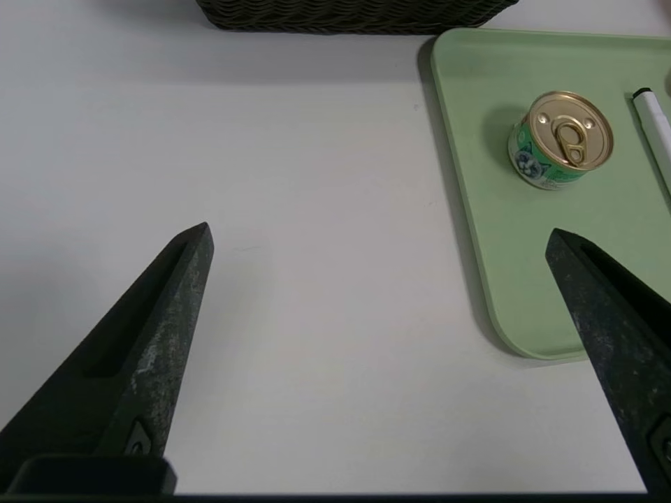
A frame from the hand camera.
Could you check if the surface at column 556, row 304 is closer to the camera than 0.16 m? no
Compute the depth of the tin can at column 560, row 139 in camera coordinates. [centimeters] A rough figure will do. around 31 cm
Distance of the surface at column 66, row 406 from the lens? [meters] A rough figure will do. around 0.07 m
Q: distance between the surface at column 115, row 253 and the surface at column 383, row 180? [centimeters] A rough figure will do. around 18 cm
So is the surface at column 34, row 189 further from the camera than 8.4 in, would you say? yes
